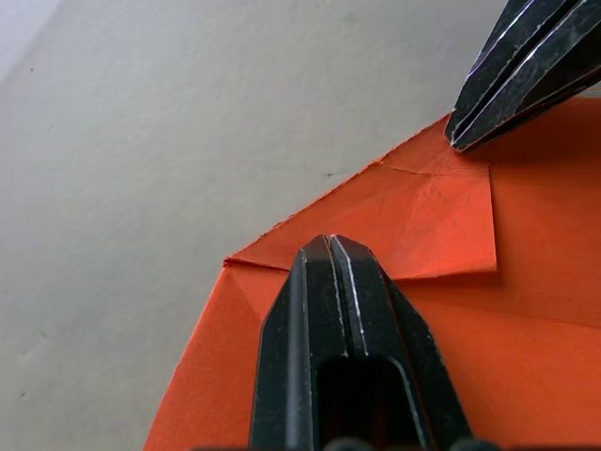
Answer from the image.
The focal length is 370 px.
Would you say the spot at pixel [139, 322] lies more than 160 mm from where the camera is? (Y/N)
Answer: N
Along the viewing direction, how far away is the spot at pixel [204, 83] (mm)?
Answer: 143 mm
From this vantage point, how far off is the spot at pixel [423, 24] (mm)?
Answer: 141 mm
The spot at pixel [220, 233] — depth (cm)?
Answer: 11.4 cm
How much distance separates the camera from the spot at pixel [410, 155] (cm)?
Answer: 11.8 cm
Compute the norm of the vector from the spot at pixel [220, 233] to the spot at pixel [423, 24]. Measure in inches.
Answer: 4.4 in
